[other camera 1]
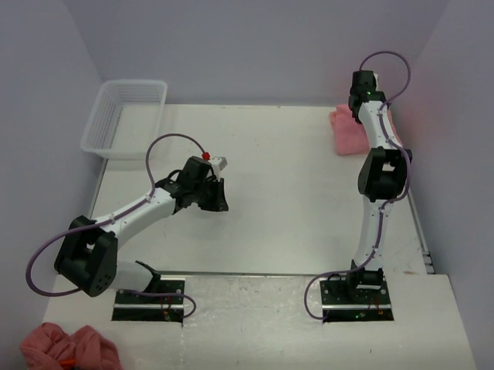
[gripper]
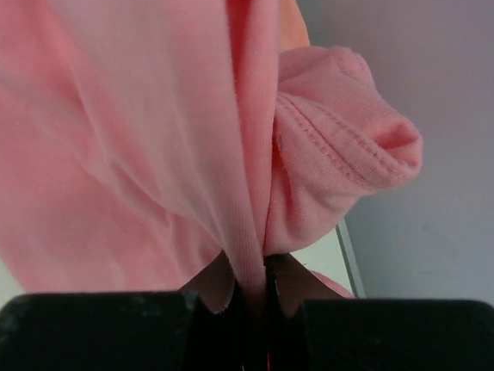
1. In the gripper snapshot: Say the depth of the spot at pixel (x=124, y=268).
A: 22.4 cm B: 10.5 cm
A
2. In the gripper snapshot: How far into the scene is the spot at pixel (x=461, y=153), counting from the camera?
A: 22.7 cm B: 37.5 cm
A
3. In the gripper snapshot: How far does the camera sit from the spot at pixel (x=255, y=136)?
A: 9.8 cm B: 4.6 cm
A
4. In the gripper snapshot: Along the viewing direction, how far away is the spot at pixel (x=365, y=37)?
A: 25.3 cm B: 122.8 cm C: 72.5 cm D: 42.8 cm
A
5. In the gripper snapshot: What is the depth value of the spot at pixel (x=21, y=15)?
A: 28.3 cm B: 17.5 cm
B
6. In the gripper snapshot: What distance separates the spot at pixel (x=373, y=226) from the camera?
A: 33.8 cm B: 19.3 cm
A
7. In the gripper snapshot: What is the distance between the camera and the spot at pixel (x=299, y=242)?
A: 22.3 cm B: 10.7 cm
B
